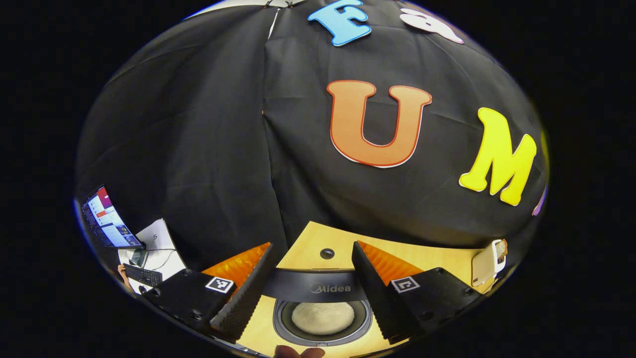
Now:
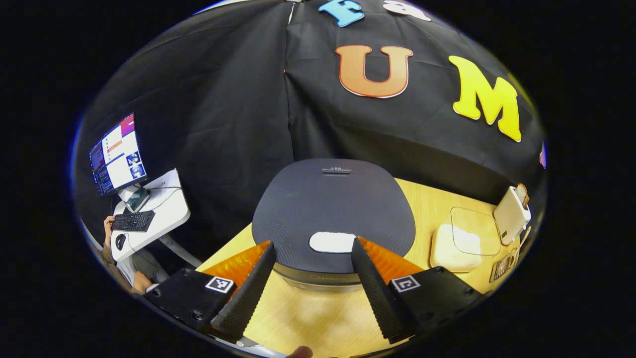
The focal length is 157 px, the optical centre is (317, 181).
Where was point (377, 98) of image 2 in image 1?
[375, 168]
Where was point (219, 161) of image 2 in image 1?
[204, 218]
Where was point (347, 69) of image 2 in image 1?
[341, 120]
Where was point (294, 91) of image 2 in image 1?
[276, 141]
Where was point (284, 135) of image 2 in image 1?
[268, 190]
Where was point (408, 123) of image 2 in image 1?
[405, 198]
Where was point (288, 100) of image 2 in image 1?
[270, 151]
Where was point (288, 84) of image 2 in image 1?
[268, 130]
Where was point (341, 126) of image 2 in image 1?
[329, 191]
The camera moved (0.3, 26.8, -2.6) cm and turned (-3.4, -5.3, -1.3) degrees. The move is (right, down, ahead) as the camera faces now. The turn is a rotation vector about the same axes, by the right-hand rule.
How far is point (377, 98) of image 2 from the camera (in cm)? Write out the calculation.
In image 1: (375, 168)
Lens distortion: too large to triangulate
Depth ~ 46.9 cm
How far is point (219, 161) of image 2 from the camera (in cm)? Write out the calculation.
In image 1: (204, 218)
Lens distortion: too large to triangulate
Depth ~ 69.3 cm
